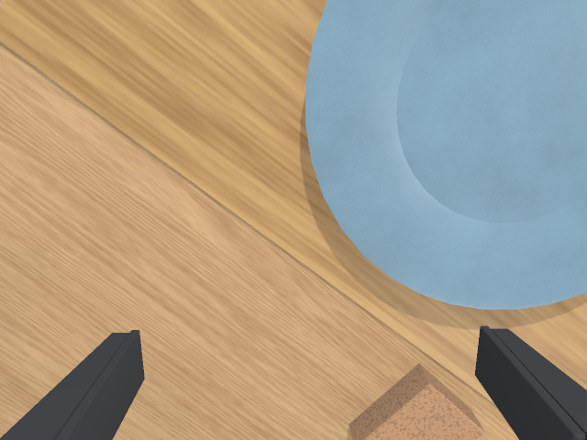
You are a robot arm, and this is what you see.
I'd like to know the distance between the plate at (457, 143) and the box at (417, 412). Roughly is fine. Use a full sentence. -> The segment joining the plate at (457, 143) and the box at (417, 412) has a length of 16 cm.
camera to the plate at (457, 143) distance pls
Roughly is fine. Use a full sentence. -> The estimated depth of the plate at (457, 143) from the camera is 24 cm.
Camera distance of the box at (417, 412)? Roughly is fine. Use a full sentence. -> Along the camera's viewing axis, the box at (417, 412) is 26 cm out.
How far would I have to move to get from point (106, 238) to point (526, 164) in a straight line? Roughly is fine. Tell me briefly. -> As the crow flies, point (106, 238) to point (526, 164) is 24 cm.
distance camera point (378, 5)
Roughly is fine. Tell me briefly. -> The depth of point (378, 5) is 21 cm.
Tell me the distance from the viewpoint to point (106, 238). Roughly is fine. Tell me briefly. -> The z-distance from the camera to point (106, 238) is 25 cm.
